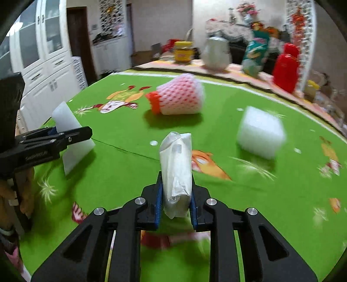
Question: What's the grasp width for the wrapped white packet at (176, 169) in m? Number only.
Answer: 0.02

Question: Where along the depth axis is the wrapped white packet at (176, 169), counting from the camera in m? Number only.
Answer: 0.09

